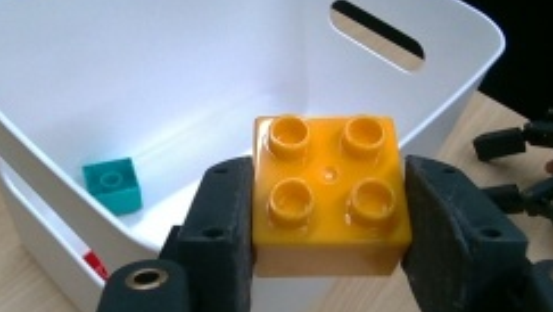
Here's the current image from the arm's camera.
### How much distance lies between the surface at [267, 306] and the orange brick located at [331, 196], point to point?
Around 12.2 centimeters.

### Estimate the depth separation of the surface at [44, 142] relative to the orange brick located at [331, 196].
Around 18.6 centimeters.

### What's the range from the camera to the surface at [267, 306]?
Around 21.2 centimeters.

### So how far away from us is the surface at [497, 290] in this picture?
Around 7.3 centimeters.

### If you stretched a string from the surface at [367, 67] straight to the surface at [497, 290], how long would it be?
Around 31.3 centimeters.

